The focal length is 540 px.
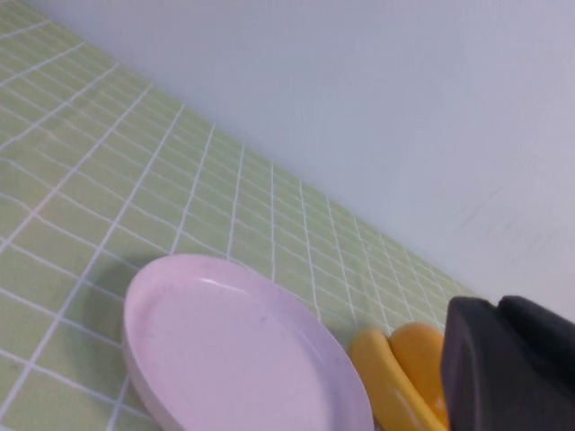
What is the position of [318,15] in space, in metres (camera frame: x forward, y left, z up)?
(0.669, -0.042, 0.255)

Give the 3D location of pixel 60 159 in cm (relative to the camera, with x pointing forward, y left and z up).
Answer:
(43.4, 17.8, 5.1)

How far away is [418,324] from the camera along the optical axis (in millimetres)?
468

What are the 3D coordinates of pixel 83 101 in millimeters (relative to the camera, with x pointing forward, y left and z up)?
(546, 201, 121)

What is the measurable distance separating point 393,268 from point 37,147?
0.453 m

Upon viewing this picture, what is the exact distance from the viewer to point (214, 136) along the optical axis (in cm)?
69.6

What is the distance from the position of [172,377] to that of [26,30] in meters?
0.478

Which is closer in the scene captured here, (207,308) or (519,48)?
(207,308)

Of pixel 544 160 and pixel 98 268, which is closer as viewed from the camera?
pixel 98 268

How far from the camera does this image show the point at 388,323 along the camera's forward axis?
563 millimetres

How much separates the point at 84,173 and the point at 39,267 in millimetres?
132

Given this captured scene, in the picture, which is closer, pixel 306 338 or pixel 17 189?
pixel 17 189

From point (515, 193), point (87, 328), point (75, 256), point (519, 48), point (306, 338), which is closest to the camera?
point (87, 328)

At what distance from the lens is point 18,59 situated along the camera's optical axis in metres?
0.535

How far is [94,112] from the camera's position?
0.540 meters

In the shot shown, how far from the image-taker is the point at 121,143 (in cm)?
52.3

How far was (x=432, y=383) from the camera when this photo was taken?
1.343ft

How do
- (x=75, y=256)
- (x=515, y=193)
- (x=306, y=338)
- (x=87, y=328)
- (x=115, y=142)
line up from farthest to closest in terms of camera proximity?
(x=515, y=193), (x=115, y=142), (x=306, y=338), (x=75, y=256), (x=87, y=328)

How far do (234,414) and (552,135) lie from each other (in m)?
0.616

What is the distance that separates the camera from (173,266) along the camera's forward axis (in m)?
0.382

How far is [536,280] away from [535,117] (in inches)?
10.50

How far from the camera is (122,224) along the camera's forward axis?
0.412 m

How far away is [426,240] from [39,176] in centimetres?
57.7
